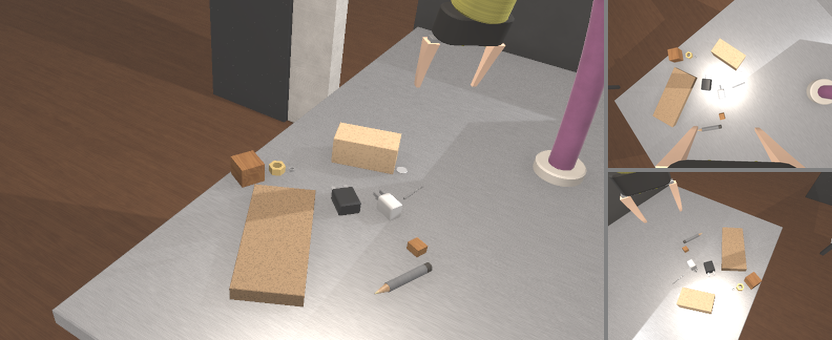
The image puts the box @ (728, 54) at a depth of 343 mm.
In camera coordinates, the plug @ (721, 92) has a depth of 370 mm.
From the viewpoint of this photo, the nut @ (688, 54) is 411 mm away.
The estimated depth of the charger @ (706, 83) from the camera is 382 mm.
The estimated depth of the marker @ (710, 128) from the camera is 389 mm.
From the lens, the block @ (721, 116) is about 383 mm away.
